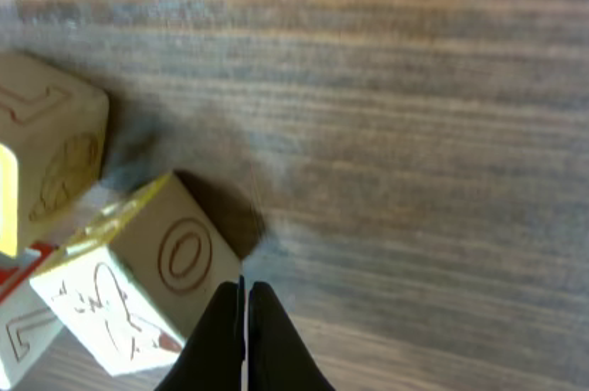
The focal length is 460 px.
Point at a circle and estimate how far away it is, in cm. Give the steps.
Pixel: (185, 248)
Opposite edges: (185, 218), (185, 293)
Size in pixels = 293 - 218 = 75 px
True size: about 1.6 cm
Depth = focal length * true size / size in pixels = 460 * 1.6 / 75 = 9.8 cm
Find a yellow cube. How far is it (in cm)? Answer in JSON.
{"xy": [2, 122], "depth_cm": 8.8}
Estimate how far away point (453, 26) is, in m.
0.078
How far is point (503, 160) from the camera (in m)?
0.085
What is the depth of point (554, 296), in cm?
9.4
